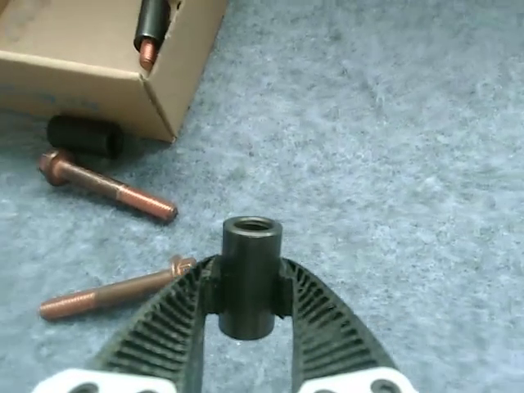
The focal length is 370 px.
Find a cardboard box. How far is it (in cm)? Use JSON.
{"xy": [84, 73], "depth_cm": 16.3}
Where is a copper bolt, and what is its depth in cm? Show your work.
Position in the image: (57, 165)
Endpoints: (40, 158), (169, 221)
Apparent size = √((169 - 40)² + (221 - 158)²) = 144 px
Real size ≈ 7.3 cm
Depth = focal length × real size / apparent size = 370 × 7.3 / 144 = 18.8 cm
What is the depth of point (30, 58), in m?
0.166
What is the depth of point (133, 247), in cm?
18.2
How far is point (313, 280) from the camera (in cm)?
11.1
